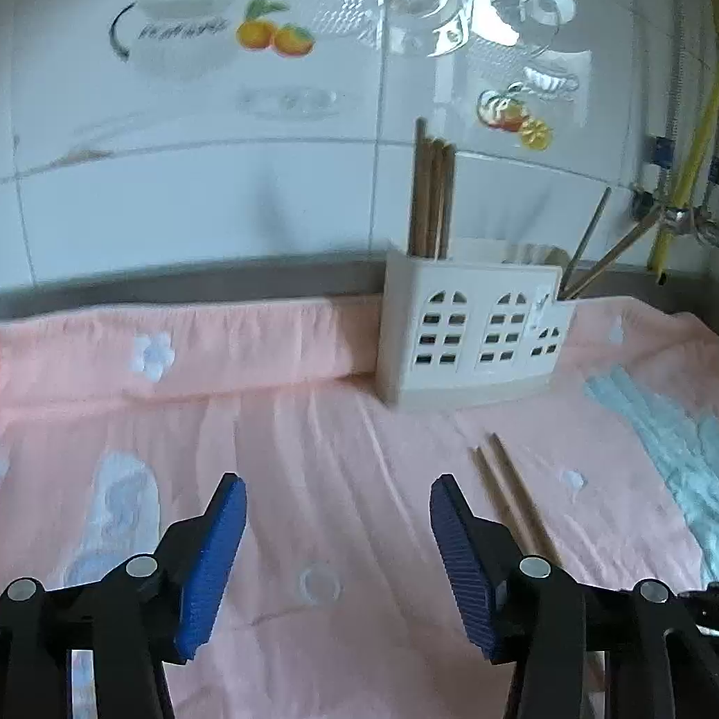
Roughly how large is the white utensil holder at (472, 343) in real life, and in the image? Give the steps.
Physical span ~ 15.5 cm
Edge pixels: (470, 405), (484, 240)
Span in the image = sqrt((484 - 470)**2 + (405 - 240)**2) = 166 px
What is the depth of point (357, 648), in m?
0.200
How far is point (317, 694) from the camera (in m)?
0.176
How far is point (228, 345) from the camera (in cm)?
36.8
